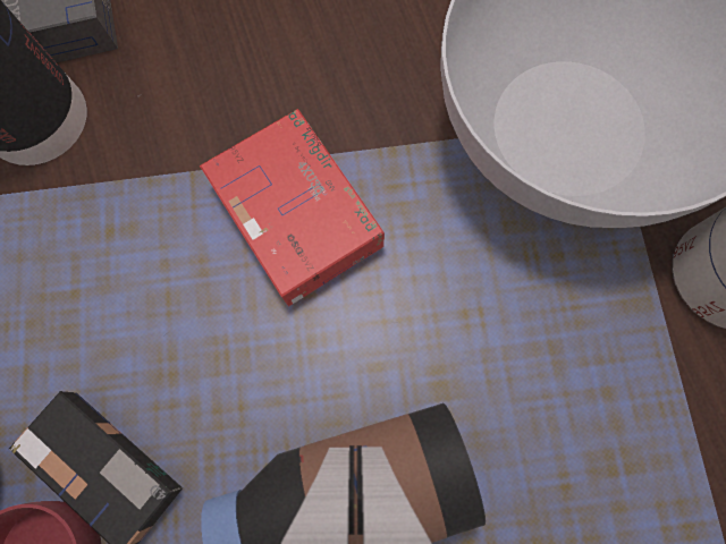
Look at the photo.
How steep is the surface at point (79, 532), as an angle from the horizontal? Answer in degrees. about 89 deg
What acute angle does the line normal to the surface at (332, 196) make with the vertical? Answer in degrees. about 0 deg
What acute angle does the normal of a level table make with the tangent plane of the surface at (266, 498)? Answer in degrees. about 50 deg
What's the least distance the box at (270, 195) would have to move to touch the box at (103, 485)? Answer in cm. about 8.9 cm
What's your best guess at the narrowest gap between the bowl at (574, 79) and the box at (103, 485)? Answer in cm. about 18.1 cm
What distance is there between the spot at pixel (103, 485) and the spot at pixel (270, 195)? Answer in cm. about 14.0 cm
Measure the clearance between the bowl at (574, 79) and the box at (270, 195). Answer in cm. about 4.8 cm
